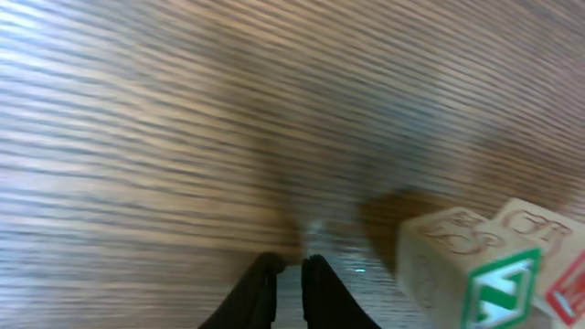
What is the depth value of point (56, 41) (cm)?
6.5 centimeters
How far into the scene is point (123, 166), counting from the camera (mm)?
77 millimeters
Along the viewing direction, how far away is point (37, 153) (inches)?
2.8 inches
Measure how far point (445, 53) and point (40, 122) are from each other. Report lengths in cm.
11.5 centimeters
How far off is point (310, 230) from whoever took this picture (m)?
0.099 meters
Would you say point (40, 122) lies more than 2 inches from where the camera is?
yep
